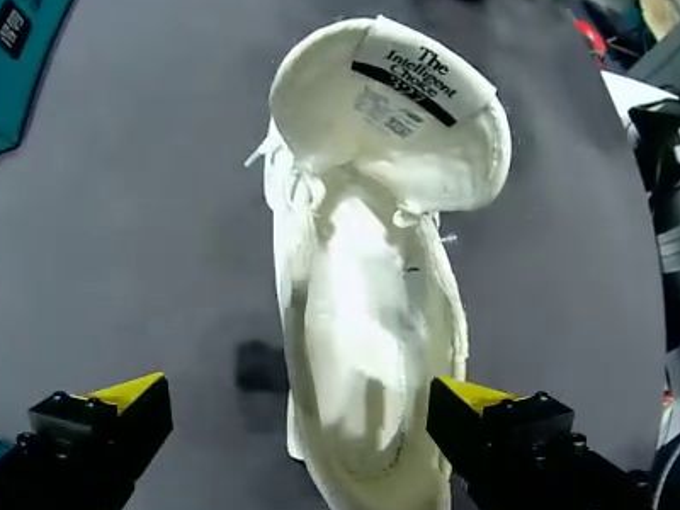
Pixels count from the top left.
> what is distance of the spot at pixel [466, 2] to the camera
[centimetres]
29 cm
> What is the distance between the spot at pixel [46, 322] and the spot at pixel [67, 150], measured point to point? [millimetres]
150 mm
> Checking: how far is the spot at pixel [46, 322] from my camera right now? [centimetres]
21 cm
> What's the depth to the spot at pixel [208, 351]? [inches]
9 in
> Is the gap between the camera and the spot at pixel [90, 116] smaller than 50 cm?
yes
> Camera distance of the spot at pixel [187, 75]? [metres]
0.26 m
